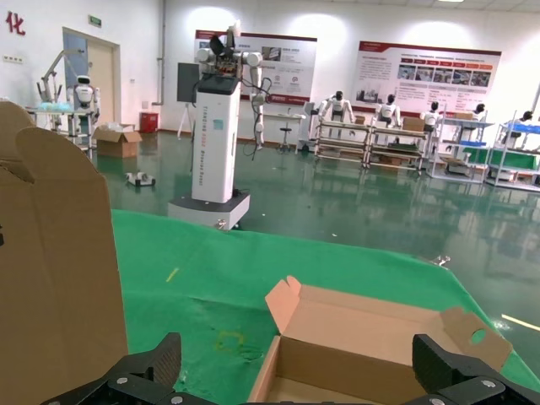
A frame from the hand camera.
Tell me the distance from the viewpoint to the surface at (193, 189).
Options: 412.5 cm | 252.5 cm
252.5 cm
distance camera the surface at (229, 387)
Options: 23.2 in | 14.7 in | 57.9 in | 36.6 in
14.7 in
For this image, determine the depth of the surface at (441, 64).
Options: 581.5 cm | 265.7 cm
581.5 cm
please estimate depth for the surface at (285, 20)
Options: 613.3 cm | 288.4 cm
613.3 cm
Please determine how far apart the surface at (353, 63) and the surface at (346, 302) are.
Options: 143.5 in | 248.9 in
248.9 in
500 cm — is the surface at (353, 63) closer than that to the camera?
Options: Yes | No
No
